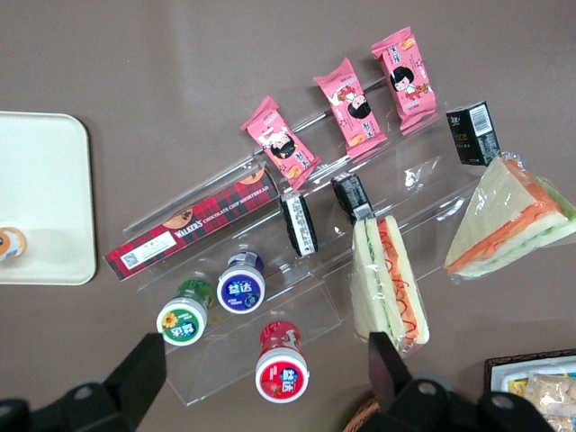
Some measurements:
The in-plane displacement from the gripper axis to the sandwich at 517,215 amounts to 22.7 cm to the right and 3.1 cm up.
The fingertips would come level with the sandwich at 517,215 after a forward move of 18.5 cm.
